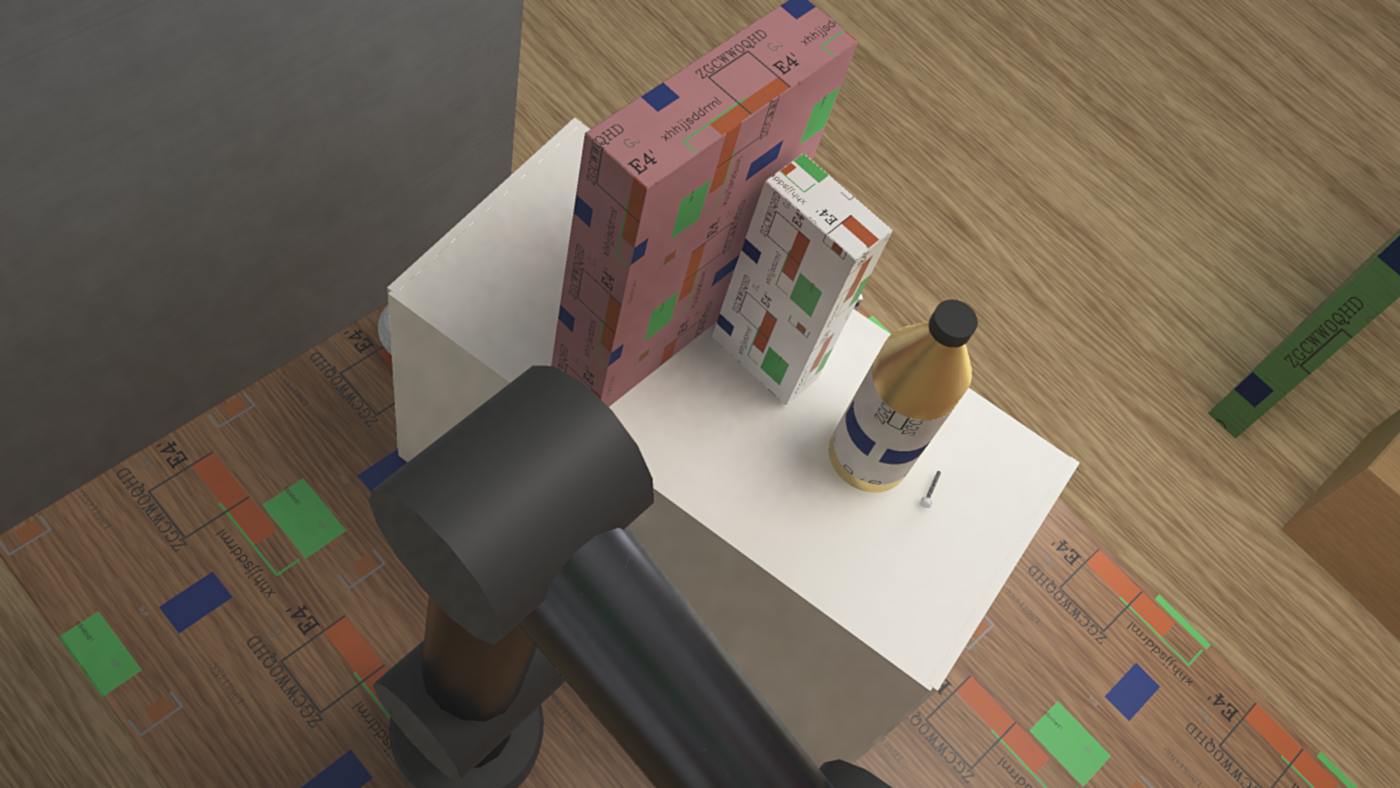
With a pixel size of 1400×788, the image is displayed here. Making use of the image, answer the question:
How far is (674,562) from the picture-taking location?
1.07m

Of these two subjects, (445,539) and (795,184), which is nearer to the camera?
(445,539)

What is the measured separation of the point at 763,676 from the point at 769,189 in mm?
447

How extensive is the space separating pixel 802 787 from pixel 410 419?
611 mm

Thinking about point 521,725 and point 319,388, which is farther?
point 319,388

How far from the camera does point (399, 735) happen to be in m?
1.12

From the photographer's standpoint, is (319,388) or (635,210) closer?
(635,210)

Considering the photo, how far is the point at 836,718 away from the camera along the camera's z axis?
1.09 meters

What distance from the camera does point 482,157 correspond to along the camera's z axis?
1.90 metres

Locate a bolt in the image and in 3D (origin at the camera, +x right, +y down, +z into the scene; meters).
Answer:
(927,500), at (0.178, 0.083, 1.018)

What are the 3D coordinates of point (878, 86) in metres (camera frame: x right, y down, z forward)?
(0.343, -0.591, 2.500)

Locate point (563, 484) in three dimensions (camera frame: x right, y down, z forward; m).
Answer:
(-0.069, 0.045, 0.653)

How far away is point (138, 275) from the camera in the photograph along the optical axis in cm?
154.7

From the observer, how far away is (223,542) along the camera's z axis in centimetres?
121.5

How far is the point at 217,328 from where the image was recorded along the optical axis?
174.3cm

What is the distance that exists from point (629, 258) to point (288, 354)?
1228mm

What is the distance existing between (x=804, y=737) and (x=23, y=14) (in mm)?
954

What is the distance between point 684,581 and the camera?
108.2cm

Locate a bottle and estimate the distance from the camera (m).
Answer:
[904, 399], 0.903 m
